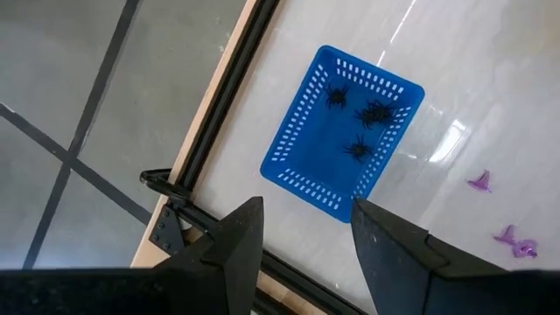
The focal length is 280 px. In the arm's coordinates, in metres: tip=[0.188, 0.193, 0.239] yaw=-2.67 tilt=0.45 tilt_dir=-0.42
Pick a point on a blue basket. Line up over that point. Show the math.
Blue basket: pixel (341, 134)
Where the gripper would land: (350, 175)
Gap right in the picture ≈ -0.009 m
Gap up in the picture ≈ 0.050 m
Picture right, in the arm's axes = (cos(yaw), sin(yaw)) = (cos(-2.67), sin(-2.67)) = (-0.891, -0.454)
Picture up, in the arm's axes = (-sin(yaw), cos(yaw)) = (0.454, -0.891)
Move = gap right × picture right + gap up × picture up = -0.009 × (-0.891, -0.454) + 0.050 × (0.454, -0.891) = (0.031, -0.040) m
Goal = tip + move = (0.188, 0.193) + (0.031, -0.040) = (0.219, 0.153) m
Length of the move = √(0.031² + (-0.040)²) = 0.051 m
Lined up to begin with (within 0.02 m)? 0.051 ≥ 0.02, so no
